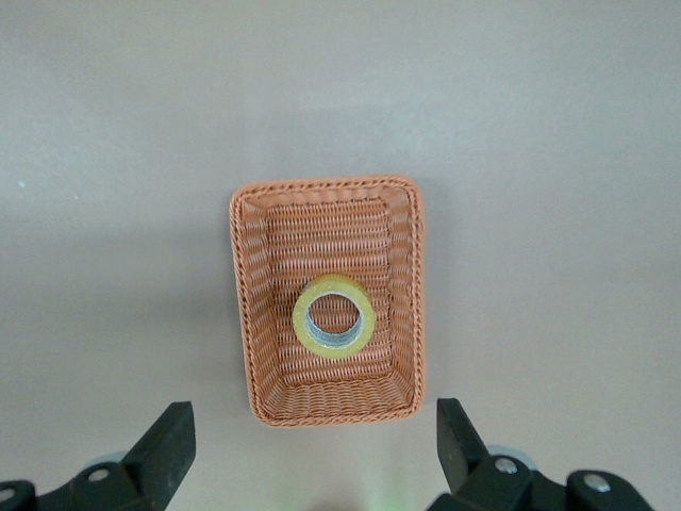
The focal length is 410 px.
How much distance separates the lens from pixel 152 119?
1.800ft

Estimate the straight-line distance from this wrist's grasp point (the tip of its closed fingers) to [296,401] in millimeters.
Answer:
474

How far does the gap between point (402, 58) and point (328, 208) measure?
0.719 feet

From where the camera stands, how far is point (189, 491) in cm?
66.5

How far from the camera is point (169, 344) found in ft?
2.016

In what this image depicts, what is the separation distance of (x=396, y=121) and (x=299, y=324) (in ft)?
0.992

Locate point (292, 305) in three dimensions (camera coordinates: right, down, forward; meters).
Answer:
(-0.075, 0.070, 0.602)

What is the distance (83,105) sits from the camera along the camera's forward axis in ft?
1.784

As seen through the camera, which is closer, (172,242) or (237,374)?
(172,242)

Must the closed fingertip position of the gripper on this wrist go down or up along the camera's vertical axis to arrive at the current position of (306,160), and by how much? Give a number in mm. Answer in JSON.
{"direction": "up", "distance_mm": 192}

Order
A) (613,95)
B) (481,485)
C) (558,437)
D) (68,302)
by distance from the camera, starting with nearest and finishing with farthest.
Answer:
(481,485)
(613,95)
(68,302)
(558,437)

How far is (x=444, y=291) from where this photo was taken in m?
0.603

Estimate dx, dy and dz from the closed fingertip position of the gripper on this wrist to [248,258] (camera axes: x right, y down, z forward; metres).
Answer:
(-0.115, -0.058, 0.384)

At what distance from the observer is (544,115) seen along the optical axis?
0.551 metres

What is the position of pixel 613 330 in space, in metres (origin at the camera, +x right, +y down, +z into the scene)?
(0.408, 0.111, 0.616)

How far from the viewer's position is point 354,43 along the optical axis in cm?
53.1

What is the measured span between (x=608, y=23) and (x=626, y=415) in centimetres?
57.6

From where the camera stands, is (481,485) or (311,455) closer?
(481,485)

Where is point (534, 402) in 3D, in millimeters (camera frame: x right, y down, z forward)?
(300, 228, 640)

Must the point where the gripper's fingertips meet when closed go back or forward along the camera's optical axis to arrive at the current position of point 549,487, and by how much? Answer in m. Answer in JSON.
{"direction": "back", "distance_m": 0.061}

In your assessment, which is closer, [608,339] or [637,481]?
[608,339]

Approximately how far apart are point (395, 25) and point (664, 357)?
62.9 centimetres

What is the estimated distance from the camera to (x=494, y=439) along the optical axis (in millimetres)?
653

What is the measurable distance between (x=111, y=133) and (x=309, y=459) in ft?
1.851

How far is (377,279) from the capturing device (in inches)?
23.41

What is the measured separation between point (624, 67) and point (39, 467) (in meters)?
1.044

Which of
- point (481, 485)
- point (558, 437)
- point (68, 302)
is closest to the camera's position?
point (481, 485)
